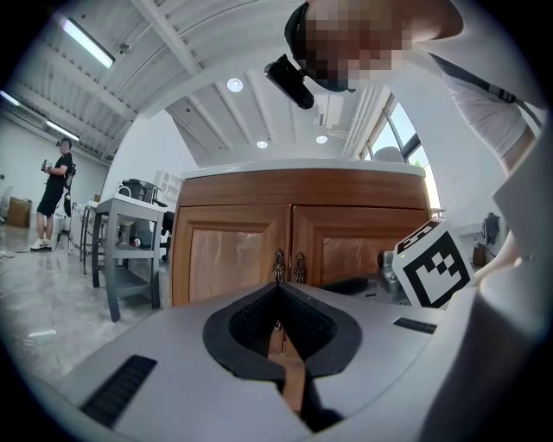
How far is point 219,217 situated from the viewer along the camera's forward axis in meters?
0.256

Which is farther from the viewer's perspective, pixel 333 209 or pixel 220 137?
pixel 220 137

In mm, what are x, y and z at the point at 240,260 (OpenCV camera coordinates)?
(-69, 76, 231)

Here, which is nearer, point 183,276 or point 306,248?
point 306,248

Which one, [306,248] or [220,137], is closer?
[306,248]

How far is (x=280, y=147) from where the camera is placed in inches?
287.59

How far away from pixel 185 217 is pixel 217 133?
336.80 inches

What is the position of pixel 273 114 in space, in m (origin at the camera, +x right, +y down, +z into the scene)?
(-0.209, -5.198, 5.402)

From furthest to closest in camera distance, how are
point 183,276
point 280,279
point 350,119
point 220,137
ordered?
1. point 220,137
2. point 350,119
3. point 183,276
4. point 280,279

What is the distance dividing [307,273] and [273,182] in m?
0.174

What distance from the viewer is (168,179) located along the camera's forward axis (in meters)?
2.975

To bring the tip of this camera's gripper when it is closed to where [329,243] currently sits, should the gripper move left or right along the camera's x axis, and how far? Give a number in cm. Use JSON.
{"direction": "right", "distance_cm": 7.8}

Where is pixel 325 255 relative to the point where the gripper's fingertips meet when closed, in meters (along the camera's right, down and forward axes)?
(0.071, 0.007, 0.093)

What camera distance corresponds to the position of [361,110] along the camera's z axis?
3.421 metres

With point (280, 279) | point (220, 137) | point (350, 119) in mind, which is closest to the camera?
point (280, 279)

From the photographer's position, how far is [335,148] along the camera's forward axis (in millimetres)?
6714

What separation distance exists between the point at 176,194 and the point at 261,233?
434.6 cm

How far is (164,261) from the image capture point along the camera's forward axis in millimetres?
1026

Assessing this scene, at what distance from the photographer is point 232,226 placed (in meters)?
0.246

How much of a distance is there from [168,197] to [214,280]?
4.091m

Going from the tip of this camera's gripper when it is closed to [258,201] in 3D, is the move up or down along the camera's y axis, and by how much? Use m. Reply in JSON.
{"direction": "up", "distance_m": 0.087}

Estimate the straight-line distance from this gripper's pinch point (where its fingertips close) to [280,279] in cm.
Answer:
10.6

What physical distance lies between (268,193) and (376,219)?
0.657 feet

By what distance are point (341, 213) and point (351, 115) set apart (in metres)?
6.790

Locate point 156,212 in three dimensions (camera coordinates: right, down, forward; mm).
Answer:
(-879, -48, 746)

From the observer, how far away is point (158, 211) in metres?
0.757

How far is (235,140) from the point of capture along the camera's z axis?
733.2 cm
